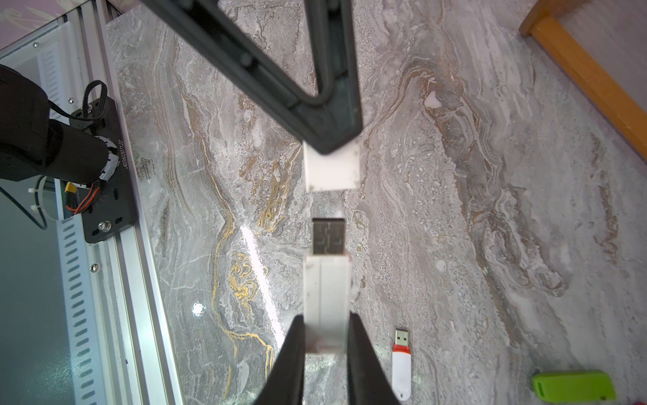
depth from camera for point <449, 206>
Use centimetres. 24 cm
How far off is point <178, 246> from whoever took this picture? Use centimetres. 28 cm
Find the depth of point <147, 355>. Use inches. 10 in
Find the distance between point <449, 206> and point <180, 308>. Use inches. 13 in
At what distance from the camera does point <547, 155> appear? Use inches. 9 in
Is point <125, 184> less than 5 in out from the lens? no
